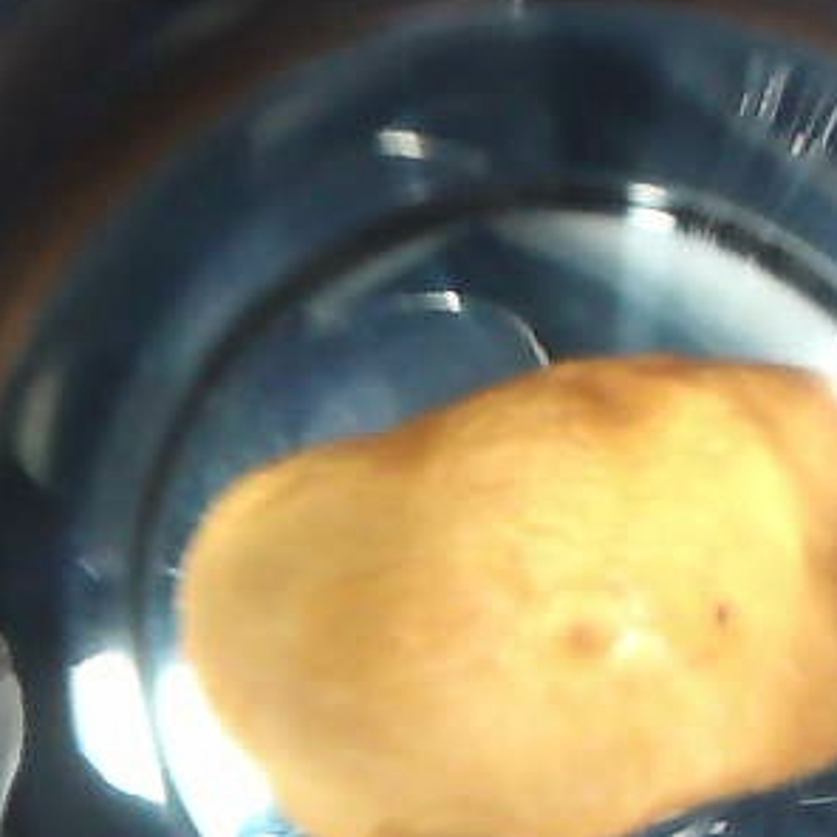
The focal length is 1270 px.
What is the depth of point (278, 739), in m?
0.149
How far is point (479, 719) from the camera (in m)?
0.141
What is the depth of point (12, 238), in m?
0.183
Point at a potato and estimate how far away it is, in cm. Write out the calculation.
Pixel: (558, 600)
Endpoints: (484, 389), (633, 834)
Span in pixels = √((633 − 484)² + (834 − 389)²) = 469 px
True span ≈ 5.6 cm
Depth = focal length × true span ÷ span in pixels = 1270 × 5.6 ÷ 469 = 15.2 cm
